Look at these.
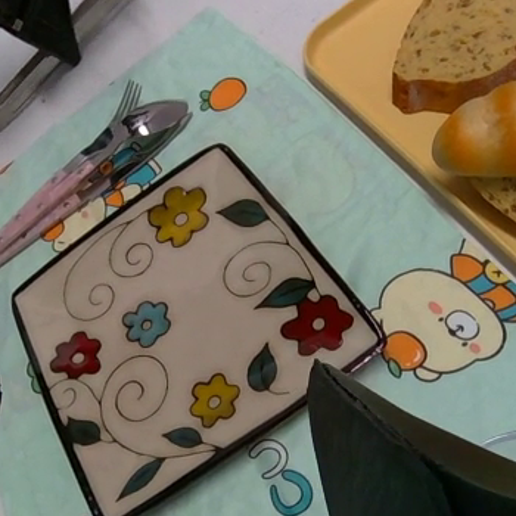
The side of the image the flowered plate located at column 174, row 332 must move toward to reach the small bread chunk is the right.
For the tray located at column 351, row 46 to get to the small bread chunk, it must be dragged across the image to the right.
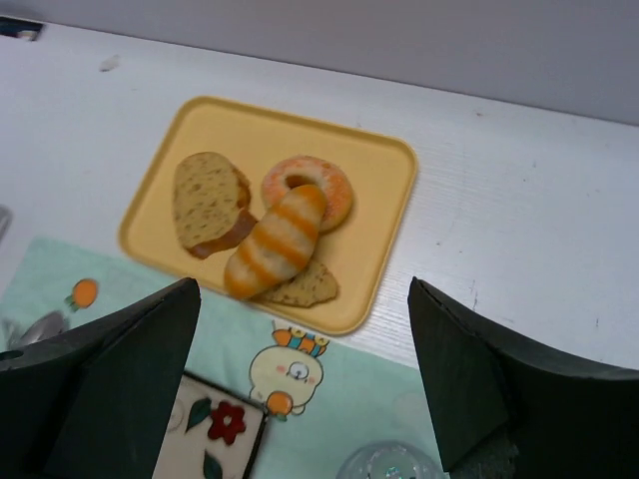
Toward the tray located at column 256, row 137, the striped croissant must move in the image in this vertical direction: up.
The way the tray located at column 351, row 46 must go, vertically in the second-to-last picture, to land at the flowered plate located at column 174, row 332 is down.
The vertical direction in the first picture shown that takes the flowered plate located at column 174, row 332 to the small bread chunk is up.
